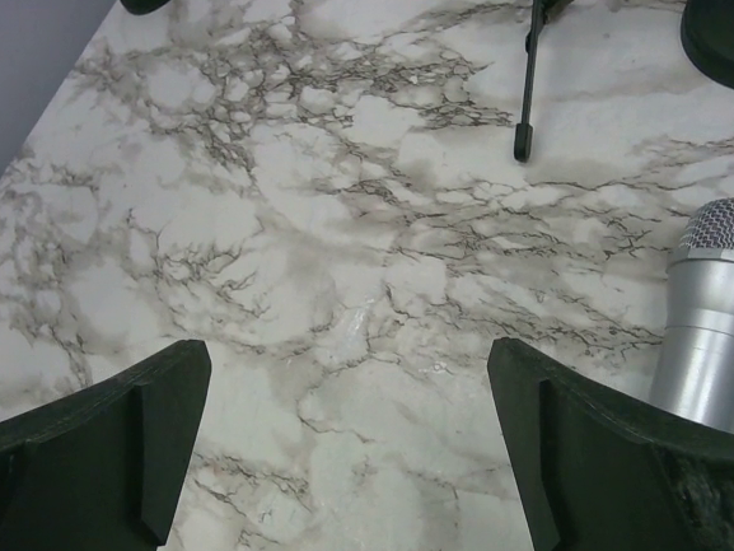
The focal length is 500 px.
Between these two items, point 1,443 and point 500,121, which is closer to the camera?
point 1,443

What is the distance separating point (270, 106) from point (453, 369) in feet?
0.91

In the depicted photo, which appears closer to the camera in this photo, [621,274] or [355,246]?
[621,274]

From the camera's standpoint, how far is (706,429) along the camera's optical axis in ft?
0.26

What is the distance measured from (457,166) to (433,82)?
0.08m

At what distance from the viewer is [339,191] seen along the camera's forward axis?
1.188 ft

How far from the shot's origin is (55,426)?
0.08 metres

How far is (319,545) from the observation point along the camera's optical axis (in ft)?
0.91

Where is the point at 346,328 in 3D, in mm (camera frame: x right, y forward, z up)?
(-13, 319, -34)

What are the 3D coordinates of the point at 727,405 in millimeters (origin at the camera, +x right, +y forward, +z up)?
(146, 199, -53)

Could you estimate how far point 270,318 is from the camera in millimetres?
347

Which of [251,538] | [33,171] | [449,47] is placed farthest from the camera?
[33,171]

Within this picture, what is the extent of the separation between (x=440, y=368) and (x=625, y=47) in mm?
230

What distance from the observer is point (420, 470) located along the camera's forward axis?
0.27 metres

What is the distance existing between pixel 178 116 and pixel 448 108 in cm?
26.9

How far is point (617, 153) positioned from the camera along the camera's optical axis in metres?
0.29

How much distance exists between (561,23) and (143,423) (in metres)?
0.36

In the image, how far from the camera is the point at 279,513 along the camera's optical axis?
0.29 metres

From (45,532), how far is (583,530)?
8.8cm

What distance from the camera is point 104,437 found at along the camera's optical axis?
0.297 feet

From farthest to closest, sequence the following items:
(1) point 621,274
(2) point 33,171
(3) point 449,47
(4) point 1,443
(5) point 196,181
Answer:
1. (2) point 33,171
2. (5) point 196,181
3. (3) point 449,47
4. (1) point 621,274
5. (4) point 1,443

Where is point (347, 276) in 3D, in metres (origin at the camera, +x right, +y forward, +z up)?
(-0.013, 0.333, -0.001)

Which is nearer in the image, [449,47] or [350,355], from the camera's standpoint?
[350,355]
